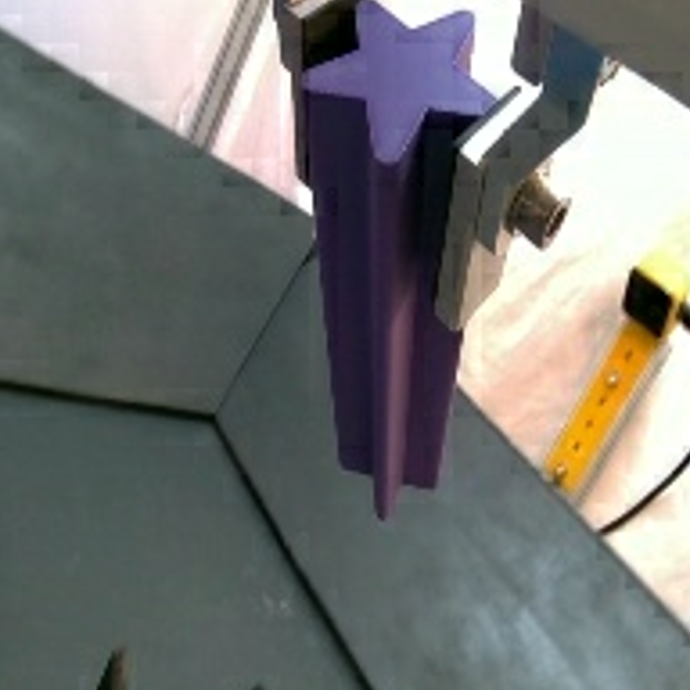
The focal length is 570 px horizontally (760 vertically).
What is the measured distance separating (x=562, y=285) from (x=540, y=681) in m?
0.313

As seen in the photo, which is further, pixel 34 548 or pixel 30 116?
pixel 30 116

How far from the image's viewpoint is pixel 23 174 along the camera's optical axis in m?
0.435

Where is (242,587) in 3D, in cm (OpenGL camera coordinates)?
(-7.5, -13.4, -41.8)

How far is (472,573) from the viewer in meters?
0.442

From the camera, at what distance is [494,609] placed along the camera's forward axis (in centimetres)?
42.5

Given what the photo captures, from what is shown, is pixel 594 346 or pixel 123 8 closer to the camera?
pixel 594 346

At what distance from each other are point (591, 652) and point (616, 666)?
0.057ft

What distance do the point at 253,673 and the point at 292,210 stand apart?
403mm

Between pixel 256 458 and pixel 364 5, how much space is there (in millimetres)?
422

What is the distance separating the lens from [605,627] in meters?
0.411

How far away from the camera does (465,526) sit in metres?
0.464

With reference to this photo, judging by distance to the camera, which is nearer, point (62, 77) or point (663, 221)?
point (62, 77)

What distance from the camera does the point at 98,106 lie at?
19.29 inches

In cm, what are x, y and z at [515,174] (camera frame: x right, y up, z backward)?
(3.1, 2.4, -10.2)

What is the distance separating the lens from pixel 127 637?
1.082 feet

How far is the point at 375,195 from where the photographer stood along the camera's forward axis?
11.3cm

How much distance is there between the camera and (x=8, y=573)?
0.314m

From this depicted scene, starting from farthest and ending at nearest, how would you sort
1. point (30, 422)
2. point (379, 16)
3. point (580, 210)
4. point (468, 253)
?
1. point (580, 210)
2. point (30, 422)
3. point (379, 16)
4. point (468, 253)

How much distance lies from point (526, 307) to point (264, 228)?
11.60 inches

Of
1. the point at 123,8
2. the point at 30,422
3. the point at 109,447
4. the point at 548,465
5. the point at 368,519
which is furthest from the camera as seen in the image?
the point at 123,8

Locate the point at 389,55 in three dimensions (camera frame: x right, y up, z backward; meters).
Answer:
(0.010, 0.050, -0.127)

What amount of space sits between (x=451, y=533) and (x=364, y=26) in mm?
381
